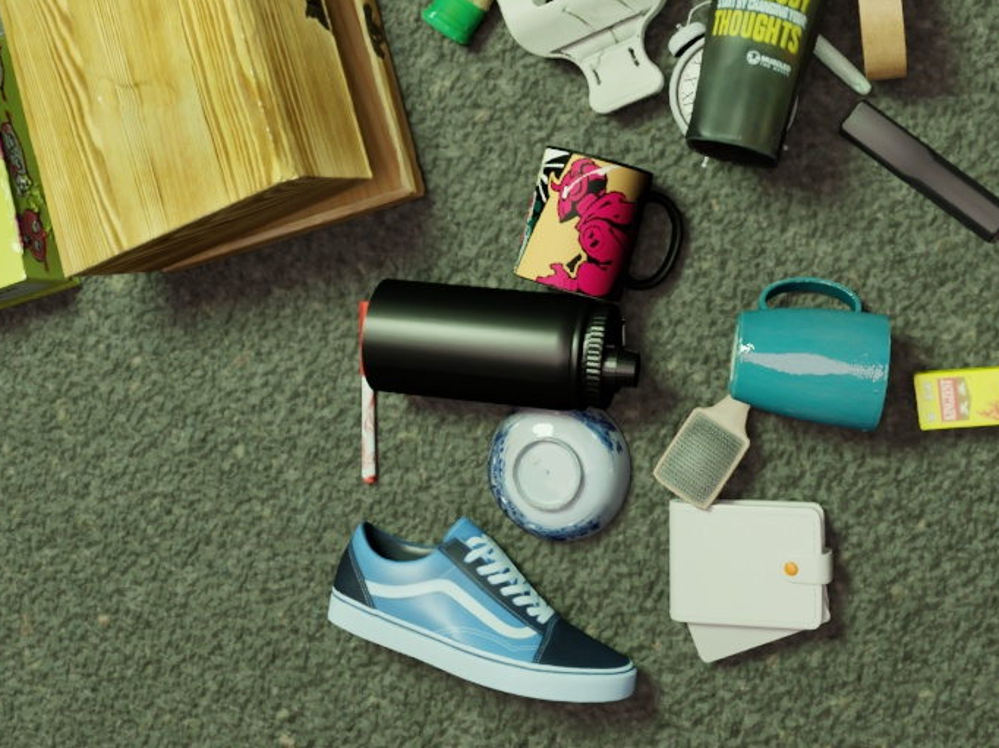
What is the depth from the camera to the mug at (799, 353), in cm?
95.6
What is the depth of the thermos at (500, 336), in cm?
99.4
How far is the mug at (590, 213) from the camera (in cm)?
99.5
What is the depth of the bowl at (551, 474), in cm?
100.4
